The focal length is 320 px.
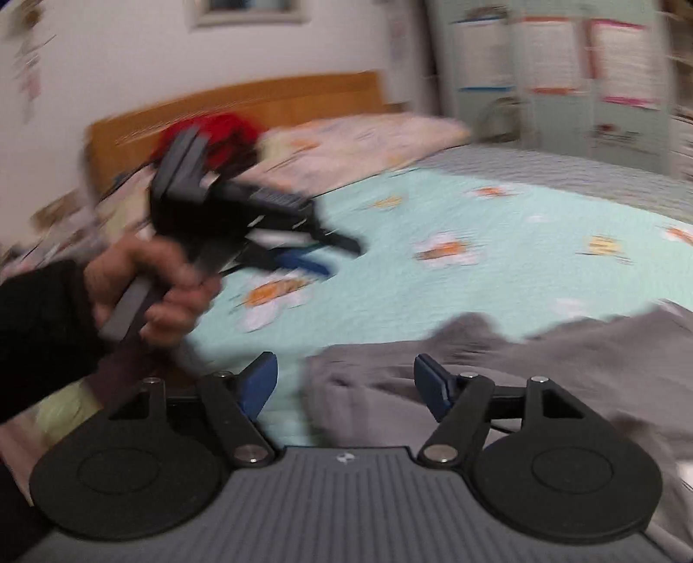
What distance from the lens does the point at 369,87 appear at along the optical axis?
1771 millimetres

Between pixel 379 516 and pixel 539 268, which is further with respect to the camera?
pixel 539 268

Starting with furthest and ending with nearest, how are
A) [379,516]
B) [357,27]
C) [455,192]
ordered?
[357,27], [455,192], [379,516]

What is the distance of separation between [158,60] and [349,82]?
109.0cm

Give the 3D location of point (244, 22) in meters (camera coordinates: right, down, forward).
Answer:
(-0.540, -1.357, 1.233)

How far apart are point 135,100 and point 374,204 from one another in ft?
3.859

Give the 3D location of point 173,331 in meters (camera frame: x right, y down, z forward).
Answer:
(-0.134, 0.039, 0.223)

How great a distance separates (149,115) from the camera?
1.017 m

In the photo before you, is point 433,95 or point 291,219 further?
point 433,95

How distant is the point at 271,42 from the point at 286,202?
1.743 m

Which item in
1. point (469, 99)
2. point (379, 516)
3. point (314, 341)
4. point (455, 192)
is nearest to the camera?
point (379, 516)

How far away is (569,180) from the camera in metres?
0.900

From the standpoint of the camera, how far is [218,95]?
1189mm

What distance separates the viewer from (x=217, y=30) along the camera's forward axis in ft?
3.803

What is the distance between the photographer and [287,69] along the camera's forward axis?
1.516 m

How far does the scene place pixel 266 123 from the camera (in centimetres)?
138.4

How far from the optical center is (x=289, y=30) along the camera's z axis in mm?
1421

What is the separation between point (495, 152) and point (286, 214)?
1.506 m

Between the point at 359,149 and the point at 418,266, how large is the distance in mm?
825

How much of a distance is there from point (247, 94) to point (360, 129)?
1.833ft

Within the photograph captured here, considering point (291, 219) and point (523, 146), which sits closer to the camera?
point (291, 219)

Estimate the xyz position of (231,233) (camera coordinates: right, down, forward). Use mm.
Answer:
(-91, -37, 244)

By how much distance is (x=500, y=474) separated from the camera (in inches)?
1.85
